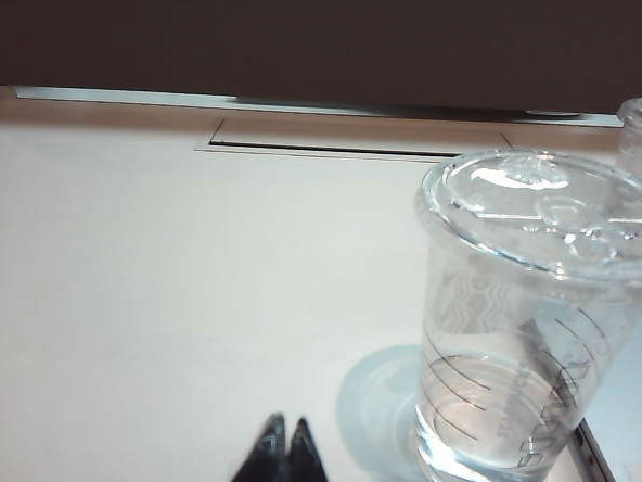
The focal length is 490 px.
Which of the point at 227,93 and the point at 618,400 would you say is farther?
the point at 227,93

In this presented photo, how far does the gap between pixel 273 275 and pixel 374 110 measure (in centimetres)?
40.1

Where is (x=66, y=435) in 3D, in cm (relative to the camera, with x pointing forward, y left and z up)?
(25.5, 12.8, -9.8)

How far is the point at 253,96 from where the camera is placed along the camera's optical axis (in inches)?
26.84

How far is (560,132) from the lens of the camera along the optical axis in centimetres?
67.5

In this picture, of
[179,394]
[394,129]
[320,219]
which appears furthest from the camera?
[394,129]

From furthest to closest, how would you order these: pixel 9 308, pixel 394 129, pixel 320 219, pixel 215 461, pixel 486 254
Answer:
1. pixel 394 129
2. pixel 320 219
3. pixel 9 308
4. pixel 215 461
5. pixel 486 254

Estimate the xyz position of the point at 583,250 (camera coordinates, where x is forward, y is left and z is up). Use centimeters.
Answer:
(14.8, -8.0, -0.3)

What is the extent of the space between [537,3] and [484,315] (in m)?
0.56

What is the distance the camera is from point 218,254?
397 mm

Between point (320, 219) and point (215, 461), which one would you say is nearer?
point (215, 461)

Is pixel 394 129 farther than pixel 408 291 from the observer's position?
Yes

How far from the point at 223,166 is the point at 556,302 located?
1.457 ft

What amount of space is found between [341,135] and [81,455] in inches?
18.96

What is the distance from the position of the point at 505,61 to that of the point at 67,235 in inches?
21.34

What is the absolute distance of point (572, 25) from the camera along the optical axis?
59.5cm

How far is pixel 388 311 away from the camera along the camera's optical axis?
1.129 ft

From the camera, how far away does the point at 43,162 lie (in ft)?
1.75

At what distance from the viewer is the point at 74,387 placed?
28.1 cm

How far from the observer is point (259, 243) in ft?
1.36

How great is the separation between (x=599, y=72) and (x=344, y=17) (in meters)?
0.34

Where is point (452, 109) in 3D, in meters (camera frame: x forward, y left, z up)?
(0.693, -0.187, 0.187)

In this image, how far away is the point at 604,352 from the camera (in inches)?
6.61
